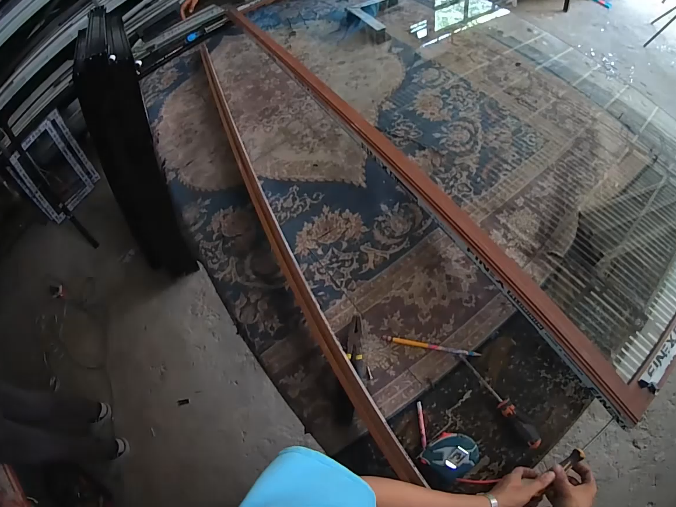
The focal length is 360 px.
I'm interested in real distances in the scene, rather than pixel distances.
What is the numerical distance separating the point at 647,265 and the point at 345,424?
0.694 meters

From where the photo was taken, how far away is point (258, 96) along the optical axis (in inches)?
40.30

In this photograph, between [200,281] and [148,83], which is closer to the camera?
[148,83]

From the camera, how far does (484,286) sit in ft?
2.114

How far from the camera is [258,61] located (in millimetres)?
1132

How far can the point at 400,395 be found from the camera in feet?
1.930

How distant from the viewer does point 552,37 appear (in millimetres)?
1949

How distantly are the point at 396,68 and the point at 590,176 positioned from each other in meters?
0.645

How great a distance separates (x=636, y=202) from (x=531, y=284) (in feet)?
1.191

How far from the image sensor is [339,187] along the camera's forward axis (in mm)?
811

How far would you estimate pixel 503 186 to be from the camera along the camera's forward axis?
72.8 cm

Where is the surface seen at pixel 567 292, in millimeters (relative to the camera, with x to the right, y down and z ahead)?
(438, 88, 591)

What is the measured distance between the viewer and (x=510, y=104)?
82.7 centimetres

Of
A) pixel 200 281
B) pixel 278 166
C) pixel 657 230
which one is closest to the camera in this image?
pixel 657 230

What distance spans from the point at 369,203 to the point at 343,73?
515 mm

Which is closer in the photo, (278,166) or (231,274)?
(231,274)

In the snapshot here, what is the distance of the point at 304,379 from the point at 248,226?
36.0 centimetres

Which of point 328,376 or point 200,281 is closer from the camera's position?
point 328,376

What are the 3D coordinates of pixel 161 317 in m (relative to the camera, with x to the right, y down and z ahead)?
(-0.832, 0.316, 1.538)

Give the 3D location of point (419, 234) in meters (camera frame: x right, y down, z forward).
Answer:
(0.164, -0.038, 0.719)

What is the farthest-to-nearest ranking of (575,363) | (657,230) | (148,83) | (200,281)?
1. (200,281)
2. (148,83)
3. (657,230)
4. (575,363)

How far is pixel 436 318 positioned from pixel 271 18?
55.04 inches

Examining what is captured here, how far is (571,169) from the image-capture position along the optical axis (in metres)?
0.687
